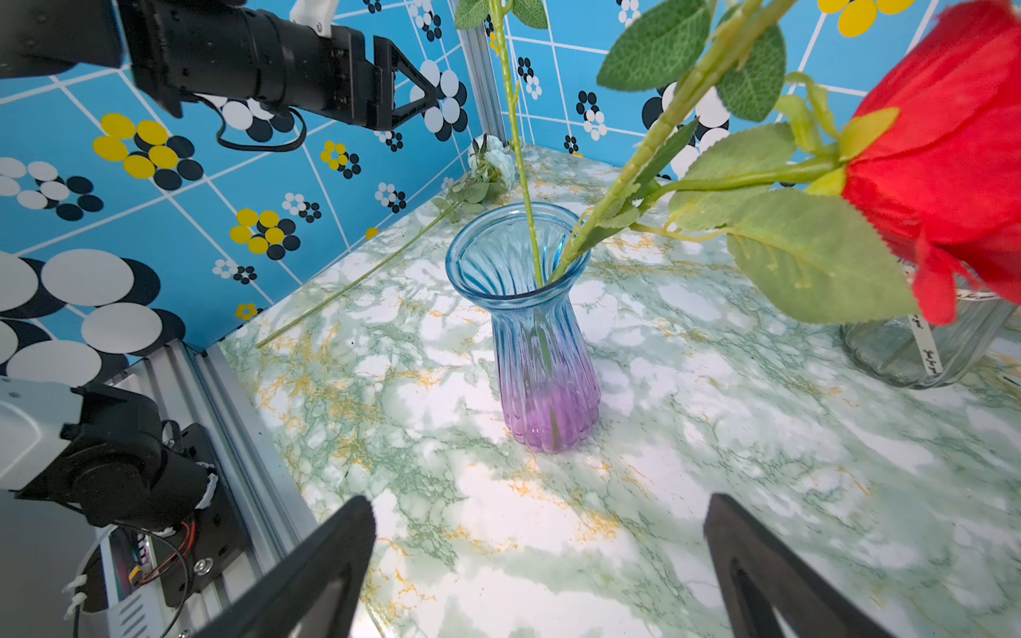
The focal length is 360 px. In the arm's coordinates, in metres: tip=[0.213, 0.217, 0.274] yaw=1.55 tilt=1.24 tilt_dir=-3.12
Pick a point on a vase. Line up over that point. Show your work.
Vase: at (544, 366)
Spot straight below the gripper: (573, 628)
Offset right in the image ≈ -0.006 m
Offset up in the image ≈ 0.140 m
Image right, in the arm's axes = (cos(yaw), sin(yaw)) = (cos(1.55), sin(1.55)) = (0.021, 1.000)
Image up, in the arm's axes = (-sin(yaw), cos(yaw)) = (-1.000, 0.021)
Move = offset right × image right + offset up × image up = -0.006 × (0.021, 1.000) + 0.140 × (-1.000, 0.021) = (-0.140, -0.003) m
Goal = tip + move = (0.213, 0.217) + (-0.140, -0.003) = (0.073, 0.214) m
Length of the move = √((-0.140)² + (-0.003)²) = 0.140 m
Lined up before the move (within 0.02 m)? 0.140 ≥ 0.02, so no
